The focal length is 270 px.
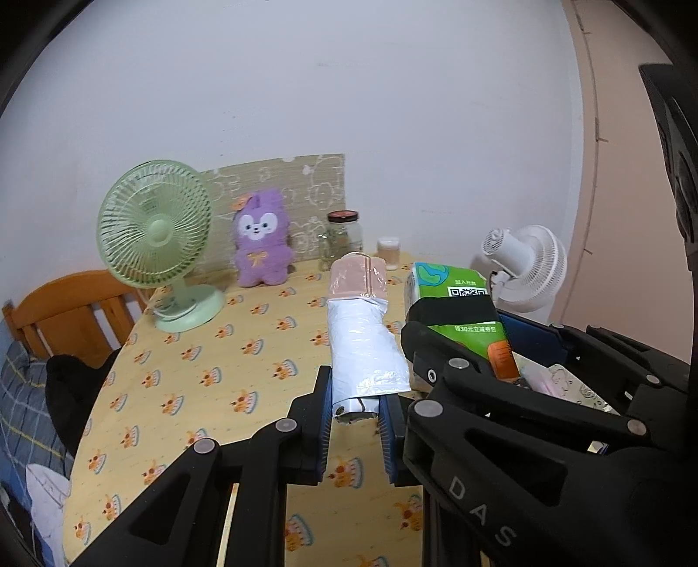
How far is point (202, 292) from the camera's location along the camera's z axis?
0.54m

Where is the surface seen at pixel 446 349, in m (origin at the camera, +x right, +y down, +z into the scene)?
(0.036, 0.017, 0.098)

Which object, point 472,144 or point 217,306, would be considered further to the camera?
point 472,144

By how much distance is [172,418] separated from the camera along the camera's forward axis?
28.2 cm

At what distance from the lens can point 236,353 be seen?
402 millimetres

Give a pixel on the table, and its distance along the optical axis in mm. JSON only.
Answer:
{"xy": [209, 349], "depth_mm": 409}

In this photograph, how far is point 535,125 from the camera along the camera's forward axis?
2.099 feet

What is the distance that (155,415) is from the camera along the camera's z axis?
281 mm

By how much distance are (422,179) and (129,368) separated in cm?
82.5

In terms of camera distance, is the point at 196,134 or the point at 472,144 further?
the point at 472,144

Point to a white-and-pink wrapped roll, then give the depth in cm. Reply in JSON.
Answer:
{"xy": [364, 344], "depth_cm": 11.5}

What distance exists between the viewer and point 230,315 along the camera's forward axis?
0.50 m

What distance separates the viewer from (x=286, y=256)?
59.0cm

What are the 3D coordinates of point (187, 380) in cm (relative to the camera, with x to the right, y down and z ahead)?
(-25.3, 11.6, 34.5)

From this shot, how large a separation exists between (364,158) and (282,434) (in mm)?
684

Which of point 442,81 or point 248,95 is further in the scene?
point 442,81

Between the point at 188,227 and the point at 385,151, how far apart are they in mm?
510

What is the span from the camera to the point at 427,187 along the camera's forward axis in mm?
693

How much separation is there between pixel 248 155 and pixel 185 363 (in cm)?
48.1
